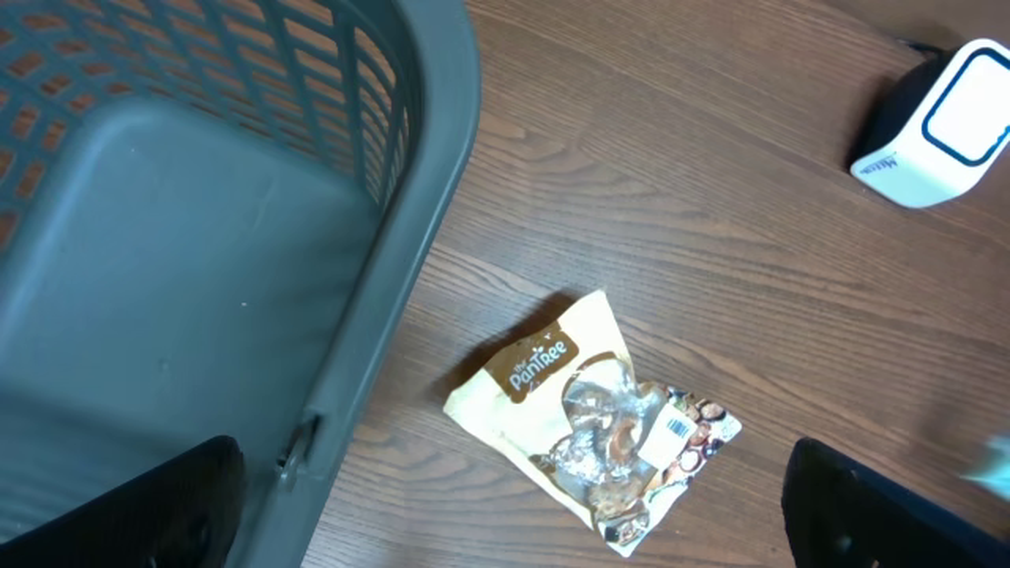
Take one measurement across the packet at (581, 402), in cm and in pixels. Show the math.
Real size ≈ 19.6 cm
Endpoints: (514, 343), (682, 492)
Size in pixels = √((682 - 514)² + (492 - 343)²) = 225 px
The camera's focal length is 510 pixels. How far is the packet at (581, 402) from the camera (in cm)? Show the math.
Depth = focal length · real size / size in pixels = 510 · 19.6 / 225 = 44.4 cm
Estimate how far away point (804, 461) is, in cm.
8.5
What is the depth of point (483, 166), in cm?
44.5
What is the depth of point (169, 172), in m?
0.390
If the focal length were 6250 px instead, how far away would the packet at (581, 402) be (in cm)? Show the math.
Depth = focal length · real size / size in pixels = 6250 · 19.6 / 225 = 544.4 cm
